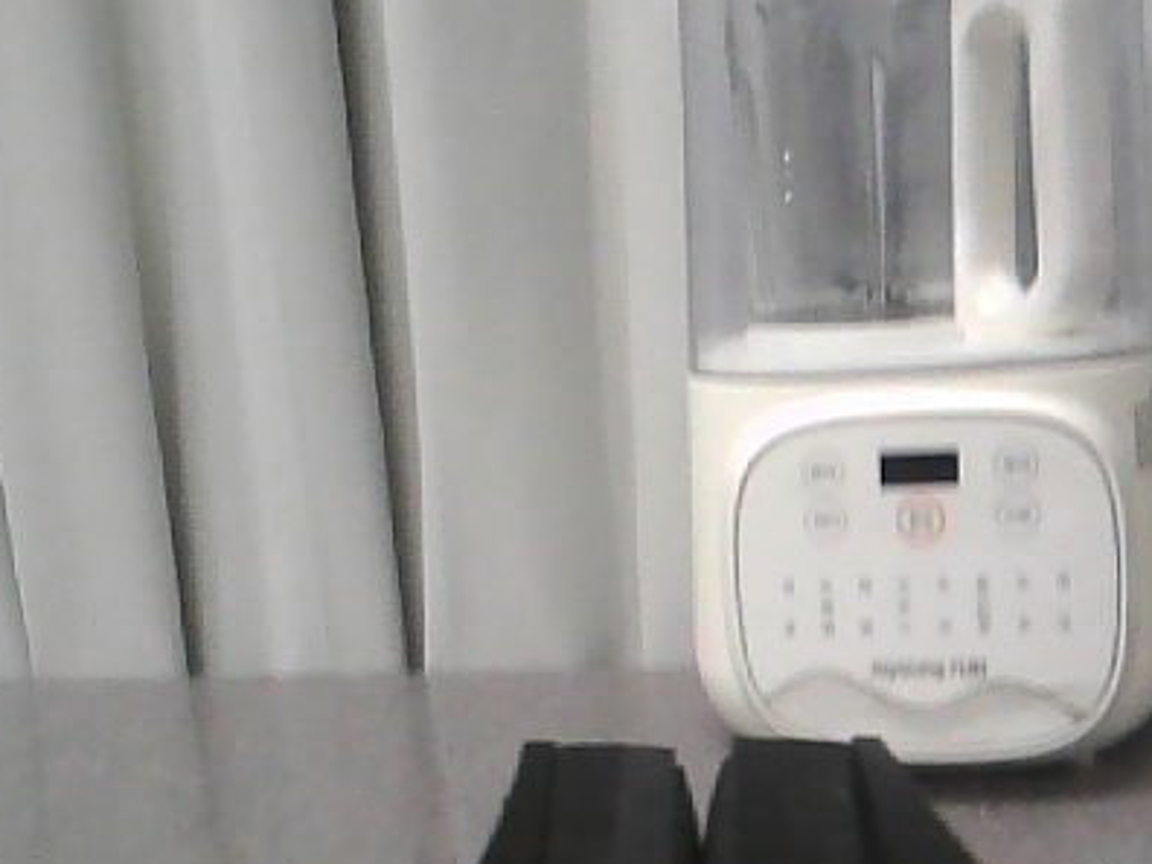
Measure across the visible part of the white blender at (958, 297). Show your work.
True size ≈ 19.8 cm
Edges: (693, 305), (1144, 292)
Size in pixels = √((1144 − 693)² + (305 − 292)²) = 451 px
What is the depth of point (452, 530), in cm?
79.1
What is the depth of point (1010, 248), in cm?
60.3
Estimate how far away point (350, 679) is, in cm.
80.6
